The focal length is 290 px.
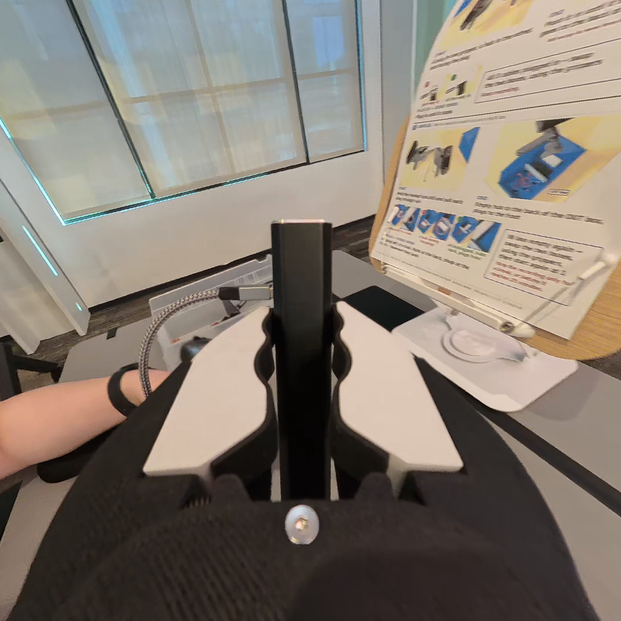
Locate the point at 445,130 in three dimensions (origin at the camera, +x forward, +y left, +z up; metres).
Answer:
(0.367, -0.165, 0.219)

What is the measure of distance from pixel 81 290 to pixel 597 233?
317.7cm

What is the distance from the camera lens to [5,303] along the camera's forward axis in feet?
6.96

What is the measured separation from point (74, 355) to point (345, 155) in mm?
3231

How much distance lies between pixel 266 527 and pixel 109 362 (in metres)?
0.69

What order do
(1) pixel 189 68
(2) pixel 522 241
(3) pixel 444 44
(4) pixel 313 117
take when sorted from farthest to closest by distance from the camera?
(4) pixel 313 117
(1) pixel 189 68
(3) pixel 444 44
(2) pixel 522 241

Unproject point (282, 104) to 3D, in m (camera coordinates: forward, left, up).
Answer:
(2.774, 0.253, 1.893)

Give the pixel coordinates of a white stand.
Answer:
(485, 358)

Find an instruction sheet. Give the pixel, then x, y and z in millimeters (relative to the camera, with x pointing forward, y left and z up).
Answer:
[515,138], at (300, -205, 171)

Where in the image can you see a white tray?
(200, 306)

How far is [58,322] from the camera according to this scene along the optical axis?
2.34 meters

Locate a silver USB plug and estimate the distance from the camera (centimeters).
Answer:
(247, 293), 13.6 centimeters

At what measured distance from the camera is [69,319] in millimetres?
2213

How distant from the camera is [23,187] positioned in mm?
2114

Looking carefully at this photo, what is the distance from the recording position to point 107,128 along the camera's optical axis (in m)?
2.26

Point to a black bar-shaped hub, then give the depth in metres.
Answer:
(300, 351), 0.120 metres

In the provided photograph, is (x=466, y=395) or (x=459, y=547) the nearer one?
(x=459, y=547)

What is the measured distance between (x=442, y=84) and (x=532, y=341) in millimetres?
325

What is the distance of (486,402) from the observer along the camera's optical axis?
0.38 metres

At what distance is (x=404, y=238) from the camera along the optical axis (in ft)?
1.41

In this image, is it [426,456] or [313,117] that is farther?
[313,117]

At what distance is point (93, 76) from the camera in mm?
2123
